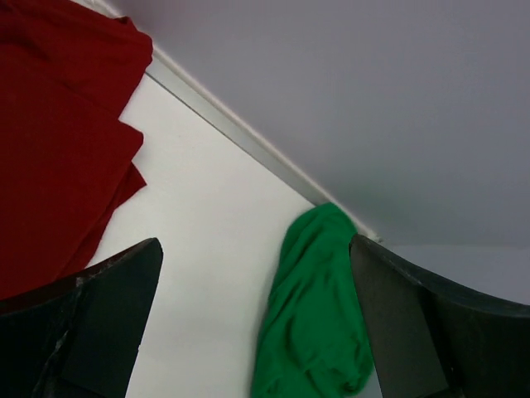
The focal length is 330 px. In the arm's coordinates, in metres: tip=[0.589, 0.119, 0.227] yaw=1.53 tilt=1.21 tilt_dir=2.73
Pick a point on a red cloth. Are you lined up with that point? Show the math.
Red cloth: pixel (74, 64)
Spot straight below the gripper: (111, 253)
Gap right in the picture ≈ -0.046 m
Gap up in the picture ≈ 0.160 m
Picture right, in the arm's axes = (cos(yaw), sin(yaw)) = (cos(1.53), sin(1.53)) = (0.041, 0.999)
Picture up, in the arm's axes = (-sin(yaw), cos(yaw)) = (-0.999, 0.041)
Move = gap right * picture right + gap up * picture up = -0.046 * (0.041, 0.999) + 0.160 * (-0.999, 0.041) = (-0.162, -0.039) m
Target = tip + move = (0.589, 0.119) + (-0.162, -0.039) = (0.427, 0.080) m
Length of the move = sqrt((-0.162)^2 + (-0.039)^2) = 0.167 m
Lined up (within 0.02 m)? 0.167 >= 0.02, so no
